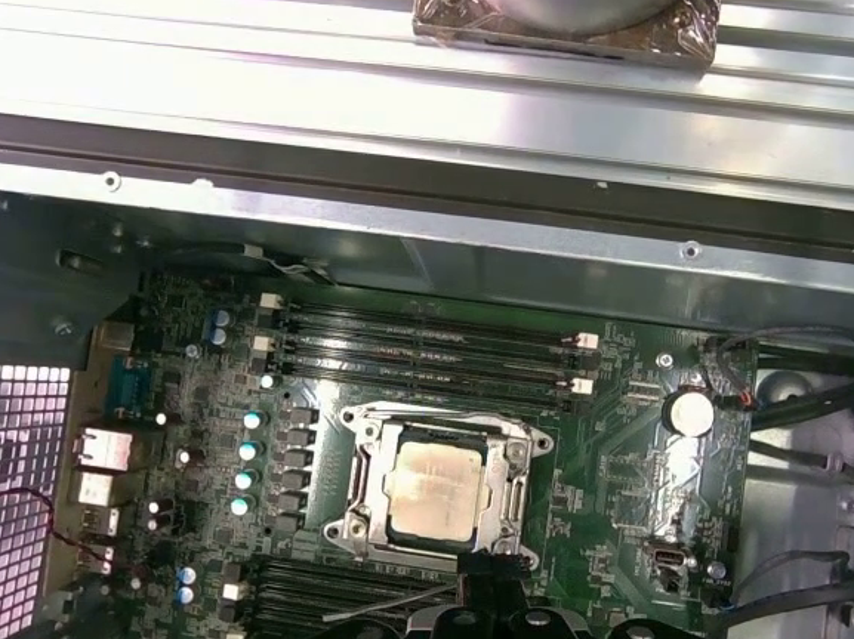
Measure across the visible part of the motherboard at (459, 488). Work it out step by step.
Physical size ≈ 29.7 cm
Edges: (133, 488), (743, 488)
Apparent size = 743 - 133 = 610 px
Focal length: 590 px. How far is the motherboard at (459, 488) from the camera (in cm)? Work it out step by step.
Depth = focal length · physical size / apparent size = 590 · 29.7 / 610 = 28.7 cm
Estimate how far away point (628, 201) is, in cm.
13.6
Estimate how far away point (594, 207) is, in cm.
13.6
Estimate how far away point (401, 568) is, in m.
0.282
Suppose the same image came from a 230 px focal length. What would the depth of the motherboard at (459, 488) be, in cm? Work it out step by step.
Depth = focal length · physical size / apparent size = 230 · 29.7 / 610 = 11.2 cm
